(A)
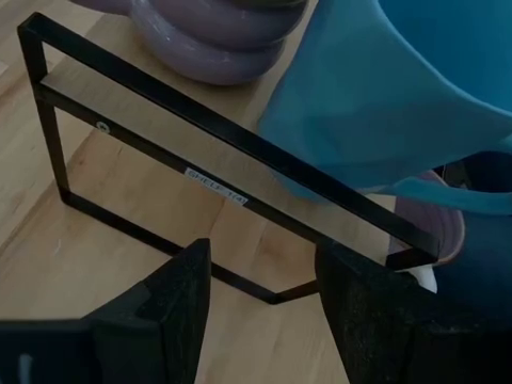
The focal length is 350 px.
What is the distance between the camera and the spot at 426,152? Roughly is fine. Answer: 125 mm
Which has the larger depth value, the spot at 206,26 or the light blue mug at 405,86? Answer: The spot at 206,26
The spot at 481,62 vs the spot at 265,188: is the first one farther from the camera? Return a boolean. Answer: False
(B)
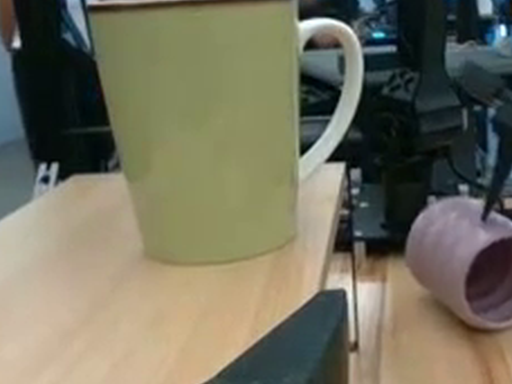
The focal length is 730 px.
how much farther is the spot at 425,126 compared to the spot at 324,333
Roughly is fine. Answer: 609 mm
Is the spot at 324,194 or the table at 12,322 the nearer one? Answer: The table at 12,322
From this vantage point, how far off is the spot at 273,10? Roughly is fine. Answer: 301 mm
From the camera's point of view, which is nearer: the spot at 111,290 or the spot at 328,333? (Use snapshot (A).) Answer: The spot at 111,290
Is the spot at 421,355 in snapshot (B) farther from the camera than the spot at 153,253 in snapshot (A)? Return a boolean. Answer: True
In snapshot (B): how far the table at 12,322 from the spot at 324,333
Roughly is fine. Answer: 232 mm
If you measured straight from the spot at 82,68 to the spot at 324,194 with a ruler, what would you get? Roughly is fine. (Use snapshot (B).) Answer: 452 mm
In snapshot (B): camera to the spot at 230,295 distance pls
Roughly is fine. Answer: 299 mm
